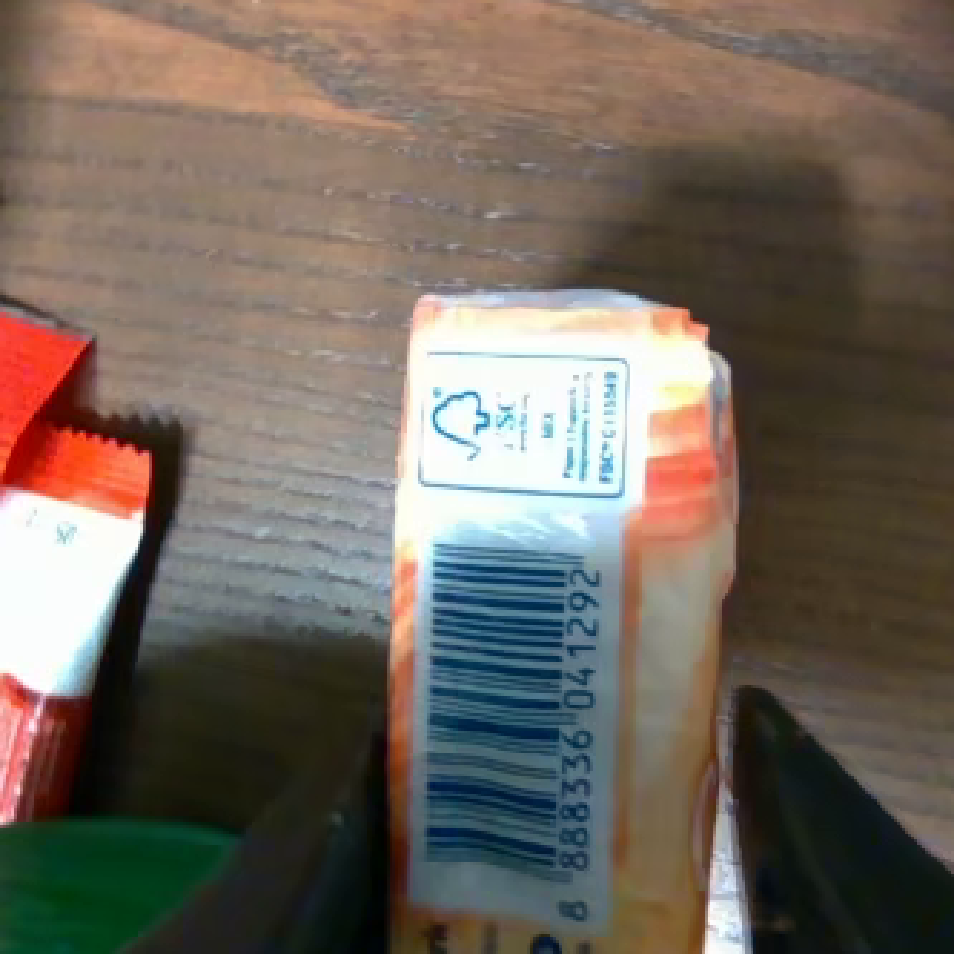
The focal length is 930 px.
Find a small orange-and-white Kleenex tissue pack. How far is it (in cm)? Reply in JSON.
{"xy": [565, 454], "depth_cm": 7.0}
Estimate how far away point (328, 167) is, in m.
0.128
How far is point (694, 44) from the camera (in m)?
0.121
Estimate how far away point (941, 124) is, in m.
0.117
